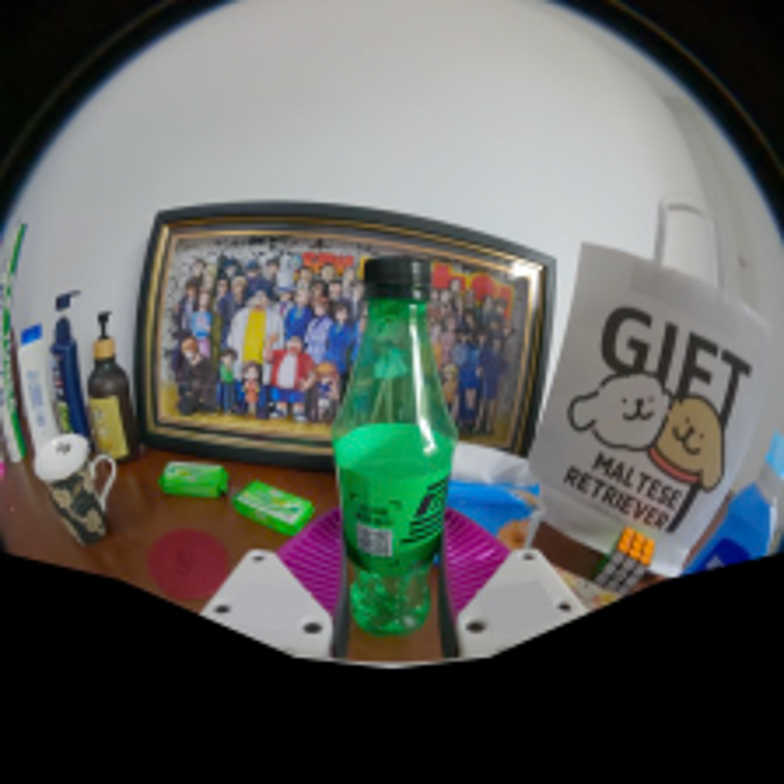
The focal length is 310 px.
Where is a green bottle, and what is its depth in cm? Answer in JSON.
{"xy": [393, 432], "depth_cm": 10.0}
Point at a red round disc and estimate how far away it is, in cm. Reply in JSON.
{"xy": [187, 565], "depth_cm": 20.0}
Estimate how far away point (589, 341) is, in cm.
29.4
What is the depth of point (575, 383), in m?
0.311
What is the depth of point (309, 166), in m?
0.363
